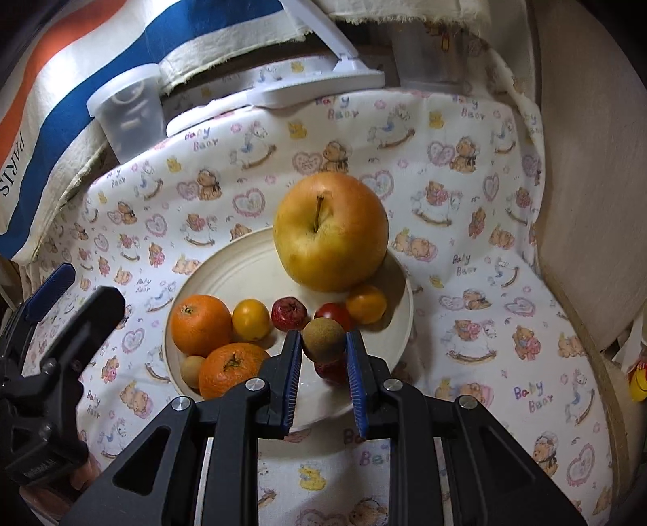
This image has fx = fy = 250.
Identify whichever of the big yellow-red apple and the cream plate lies farther from the camera.

the cream plate

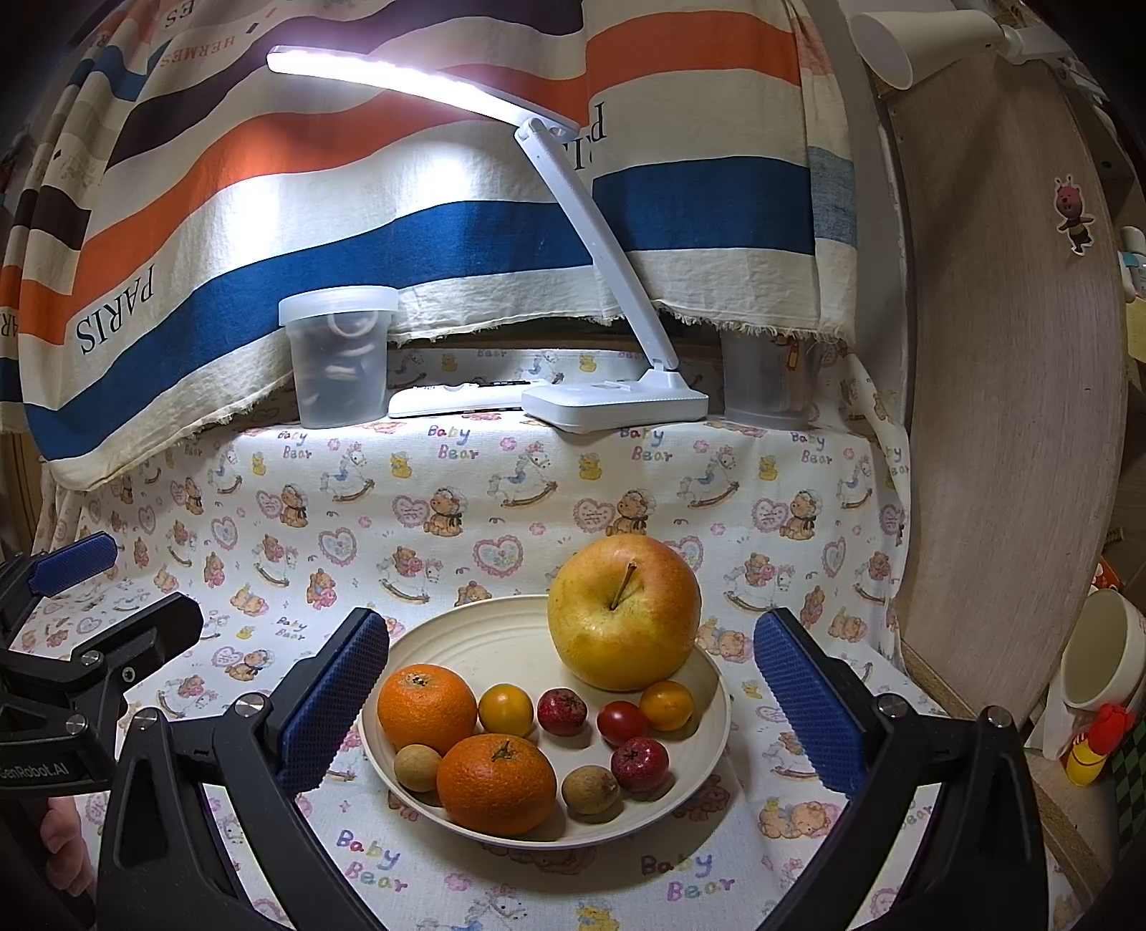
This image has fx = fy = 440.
Identify whichever of the white desk lamp seen at (658, 399) and the big yellow-red apple lies farther from the camera.

the white desk lamp

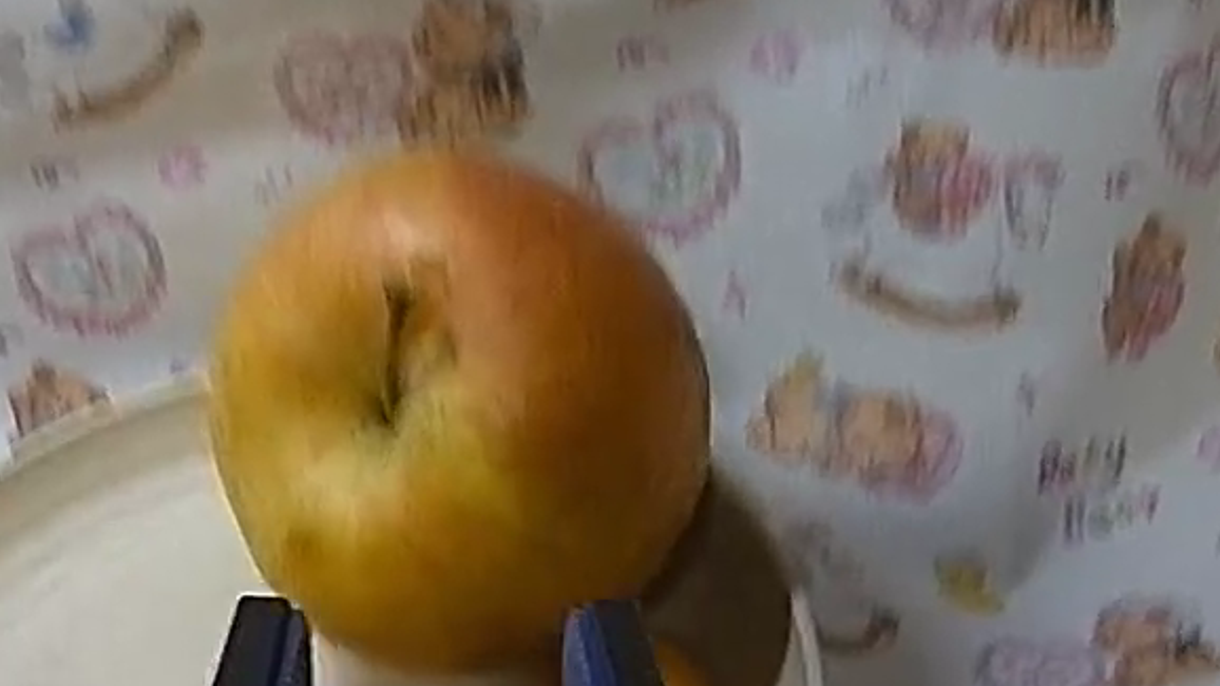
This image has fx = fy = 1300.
Identify whichever of the big yellow-red apple and the cream plate lies farther from the camera.

the cream plate

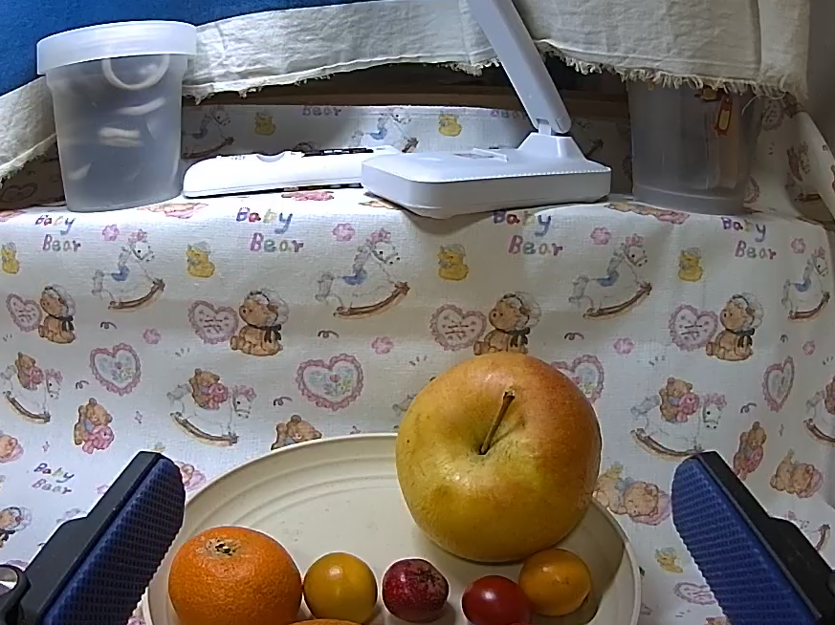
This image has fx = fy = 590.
Identify whichever of the cream plate and the big yellow-red apple lies farther from the camera.

the cream plate

